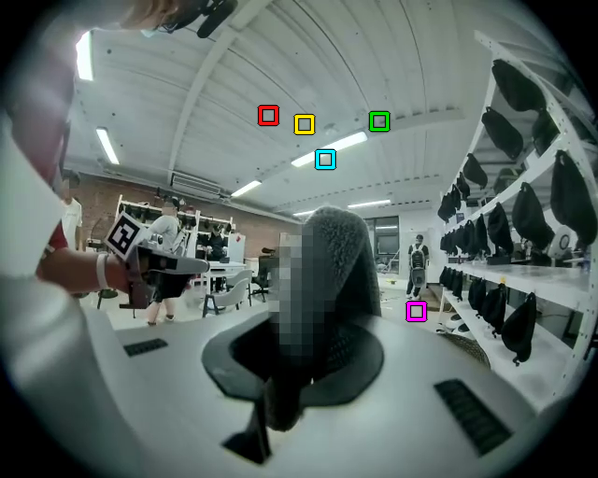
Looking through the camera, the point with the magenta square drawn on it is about 2.07 m away.
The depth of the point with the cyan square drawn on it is 2.51 m.
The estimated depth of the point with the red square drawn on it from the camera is 1.57 m.
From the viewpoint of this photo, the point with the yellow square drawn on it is 1.73 m away.
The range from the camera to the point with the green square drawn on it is 1.47 m.
